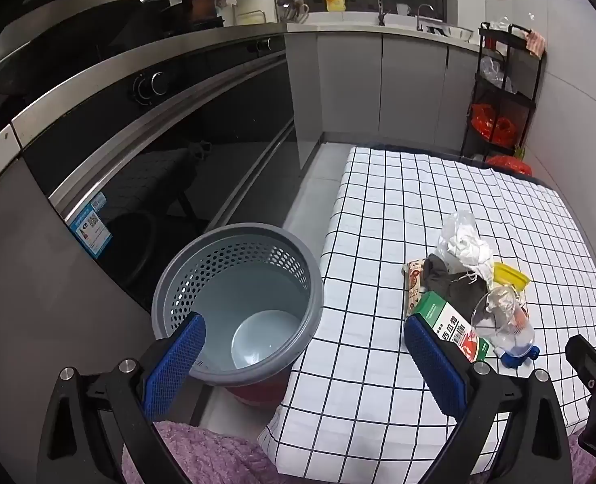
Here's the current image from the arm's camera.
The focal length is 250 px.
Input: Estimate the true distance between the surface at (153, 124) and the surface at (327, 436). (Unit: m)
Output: 0.507 m
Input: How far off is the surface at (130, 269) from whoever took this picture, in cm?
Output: 33.2 cm
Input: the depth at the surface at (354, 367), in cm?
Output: 26.7 cm
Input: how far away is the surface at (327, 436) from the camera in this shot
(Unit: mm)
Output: 212 mm
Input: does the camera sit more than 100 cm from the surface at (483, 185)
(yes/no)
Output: No
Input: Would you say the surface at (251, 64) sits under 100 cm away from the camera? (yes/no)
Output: Yes
